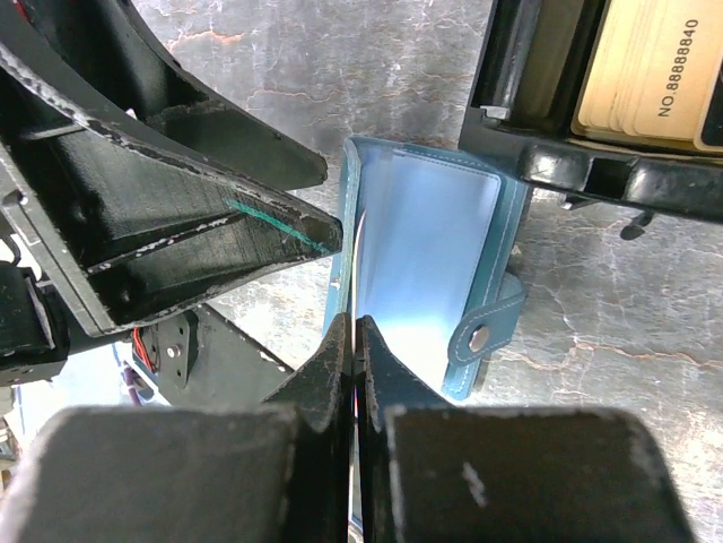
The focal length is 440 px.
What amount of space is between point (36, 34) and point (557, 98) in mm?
152

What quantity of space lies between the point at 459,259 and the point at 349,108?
9.3 centimetres

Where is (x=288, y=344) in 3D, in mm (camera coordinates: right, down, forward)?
(-45, 45, 281)

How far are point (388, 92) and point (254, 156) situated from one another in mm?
68

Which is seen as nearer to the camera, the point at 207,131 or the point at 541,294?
the point at 541,294

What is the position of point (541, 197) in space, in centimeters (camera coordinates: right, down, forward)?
(6.9, -2.9, 16.8)

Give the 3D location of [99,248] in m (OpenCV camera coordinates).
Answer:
(-0.080, -0.008, 0.135)

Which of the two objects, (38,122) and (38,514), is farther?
(38,122)

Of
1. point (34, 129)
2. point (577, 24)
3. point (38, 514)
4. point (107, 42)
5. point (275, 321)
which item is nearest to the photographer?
point (38, 514)

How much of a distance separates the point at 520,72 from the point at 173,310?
12.8cm

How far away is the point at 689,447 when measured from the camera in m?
0.152

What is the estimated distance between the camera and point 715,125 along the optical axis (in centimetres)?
12.0

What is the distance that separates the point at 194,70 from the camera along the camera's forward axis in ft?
0.947

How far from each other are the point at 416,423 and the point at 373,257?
18.1 cm

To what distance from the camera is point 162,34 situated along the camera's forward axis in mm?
305

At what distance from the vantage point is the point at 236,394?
0.326 meters

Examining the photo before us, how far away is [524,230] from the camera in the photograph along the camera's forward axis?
0.571 ft

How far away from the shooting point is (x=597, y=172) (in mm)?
85

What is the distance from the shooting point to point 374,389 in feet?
0.281

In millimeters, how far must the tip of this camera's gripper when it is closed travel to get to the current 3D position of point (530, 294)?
77

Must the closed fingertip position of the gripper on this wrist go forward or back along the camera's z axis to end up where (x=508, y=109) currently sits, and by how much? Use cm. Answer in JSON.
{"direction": "back", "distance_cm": 2.3}

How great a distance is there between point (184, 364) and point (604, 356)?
30.4 cm

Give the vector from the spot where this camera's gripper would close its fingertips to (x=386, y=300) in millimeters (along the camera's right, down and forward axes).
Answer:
(15, -4, 66)

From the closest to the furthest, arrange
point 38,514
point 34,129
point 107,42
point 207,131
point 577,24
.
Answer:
point 38,514, point 34,129, point 577,24, point 107,42, point 207,131

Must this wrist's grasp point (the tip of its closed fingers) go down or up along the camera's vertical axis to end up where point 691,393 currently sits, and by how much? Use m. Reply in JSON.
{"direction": "down", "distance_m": 0.023}

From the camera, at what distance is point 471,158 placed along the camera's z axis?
0.591ft

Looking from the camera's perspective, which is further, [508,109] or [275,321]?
[275,321]
